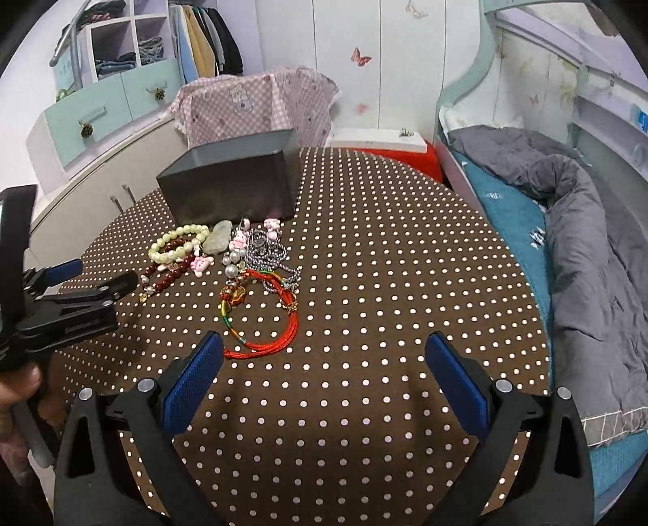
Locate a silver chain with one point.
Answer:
(265, 247)

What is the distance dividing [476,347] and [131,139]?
1.06 m

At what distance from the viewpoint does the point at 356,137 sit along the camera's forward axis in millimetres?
1317

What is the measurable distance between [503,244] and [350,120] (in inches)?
60.43

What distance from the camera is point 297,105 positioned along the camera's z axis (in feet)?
3.14

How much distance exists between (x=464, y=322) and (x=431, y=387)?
55 mm

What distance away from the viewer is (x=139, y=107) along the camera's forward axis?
0.67 m

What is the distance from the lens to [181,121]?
2.704ft

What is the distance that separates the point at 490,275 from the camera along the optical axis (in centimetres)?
17.9

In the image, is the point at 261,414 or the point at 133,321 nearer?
the point at 261,414

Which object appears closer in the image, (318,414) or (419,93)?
(318,414)

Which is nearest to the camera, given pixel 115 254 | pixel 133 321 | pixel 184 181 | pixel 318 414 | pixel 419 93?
pixel 318 414

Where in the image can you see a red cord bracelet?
(276, 320)

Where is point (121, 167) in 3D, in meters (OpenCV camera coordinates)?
(-0.699, -0.334, 0.609)

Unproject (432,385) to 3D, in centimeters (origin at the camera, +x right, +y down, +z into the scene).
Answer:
(6.5, 7.2, 12.5)

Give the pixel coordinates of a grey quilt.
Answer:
(587, 251)

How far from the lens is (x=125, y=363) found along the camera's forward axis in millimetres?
141

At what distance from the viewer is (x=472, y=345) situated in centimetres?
13.9

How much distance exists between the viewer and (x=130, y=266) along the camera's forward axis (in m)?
0.22

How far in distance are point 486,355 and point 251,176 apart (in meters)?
0.23
